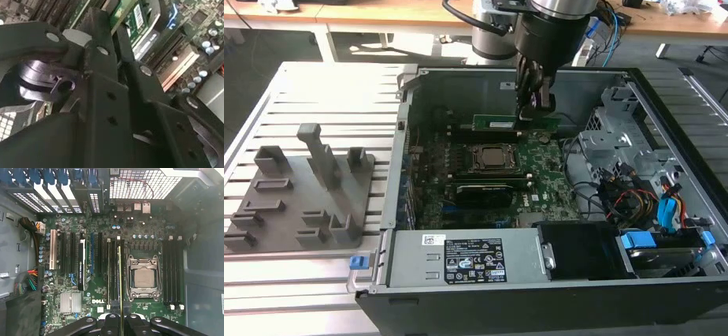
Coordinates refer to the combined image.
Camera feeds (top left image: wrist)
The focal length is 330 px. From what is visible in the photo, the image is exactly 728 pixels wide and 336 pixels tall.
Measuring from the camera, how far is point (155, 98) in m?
0.120

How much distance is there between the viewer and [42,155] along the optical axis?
0.251 feet

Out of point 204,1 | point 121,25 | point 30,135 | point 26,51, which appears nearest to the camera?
point 30,135

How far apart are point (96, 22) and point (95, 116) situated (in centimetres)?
7.3

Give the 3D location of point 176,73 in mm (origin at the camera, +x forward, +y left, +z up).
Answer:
(343, -65, 11)

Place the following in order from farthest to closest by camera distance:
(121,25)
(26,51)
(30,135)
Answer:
(121,25) > (26,51) > (30,135)

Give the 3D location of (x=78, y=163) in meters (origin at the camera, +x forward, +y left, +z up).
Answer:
(0.075, 0.007, -0.017)

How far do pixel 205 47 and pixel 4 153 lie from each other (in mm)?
294

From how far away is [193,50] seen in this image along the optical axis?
330 mm

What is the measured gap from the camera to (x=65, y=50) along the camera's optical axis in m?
0.117

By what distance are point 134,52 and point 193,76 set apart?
0.122 metres

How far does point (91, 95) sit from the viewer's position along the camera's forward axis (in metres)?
0.093

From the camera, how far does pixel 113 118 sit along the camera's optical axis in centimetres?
8.9

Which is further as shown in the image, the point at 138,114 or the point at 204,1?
the point at 204,1

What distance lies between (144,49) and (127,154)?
18.5 cm

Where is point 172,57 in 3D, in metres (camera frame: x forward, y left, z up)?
(0.345, -0.062, 0.028)

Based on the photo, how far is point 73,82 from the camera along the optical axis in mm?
119

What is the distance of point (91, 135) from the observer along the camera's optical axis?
7.9cm

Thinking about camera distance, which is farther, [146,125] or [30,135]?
[146,125]

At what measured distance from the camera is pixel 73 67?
12.1cm

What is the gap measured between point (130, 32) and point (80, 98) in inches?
6.90
